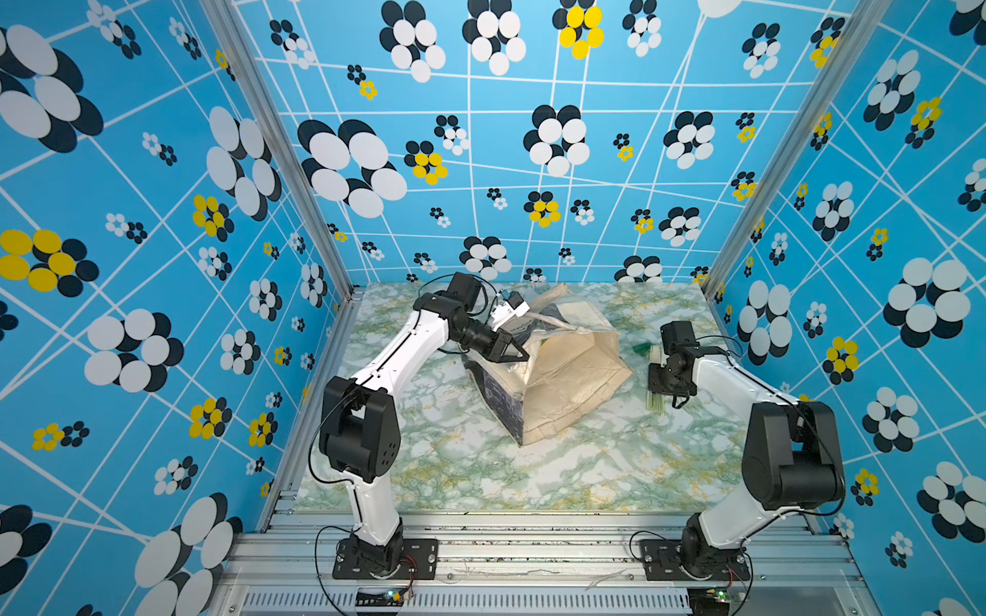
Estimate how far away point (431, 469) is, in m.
0.871
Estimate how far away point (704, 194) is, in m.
1.012
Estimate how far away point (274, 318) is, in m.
0.907
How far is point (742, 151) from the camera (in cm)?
92.0
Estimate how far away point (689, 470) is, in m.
0.866
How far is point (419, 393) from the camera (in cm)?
99.6
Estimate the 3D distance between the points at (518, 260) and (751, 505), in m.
0.861
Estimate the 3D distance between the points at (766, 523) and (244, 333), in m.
0.996
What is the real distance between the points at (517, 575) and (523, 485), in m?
0.170
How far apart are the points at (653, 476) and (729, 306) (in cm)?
61.6
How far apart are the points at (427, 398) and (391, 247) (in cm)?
47.6
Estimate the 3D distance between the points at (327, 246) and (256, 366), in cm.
42.3
